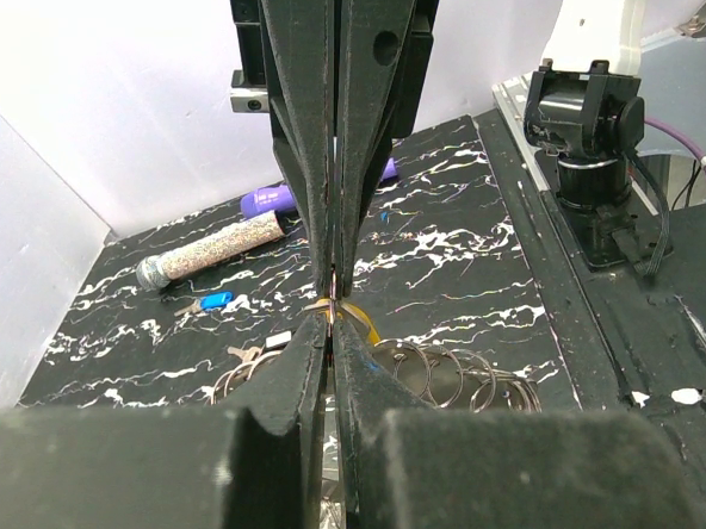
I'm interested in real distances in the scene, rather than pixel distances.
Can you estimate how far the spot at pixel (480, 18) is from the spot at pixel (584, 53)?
0.299 m

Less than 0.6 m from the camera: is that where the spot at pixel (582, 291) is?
yes

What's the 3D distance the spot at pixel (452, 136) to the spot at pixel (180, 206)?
0.505 m

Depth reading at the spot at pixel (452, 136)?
0.676 m

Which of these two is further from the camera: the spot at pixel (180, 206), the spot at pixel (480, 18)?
the spot at pixel (180, 206)

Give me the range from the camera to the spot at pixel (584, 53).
0.383 m

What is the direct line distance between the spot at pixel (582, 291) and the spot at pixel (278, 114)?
0.359 m

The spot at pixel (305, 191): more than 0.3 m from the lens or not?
no

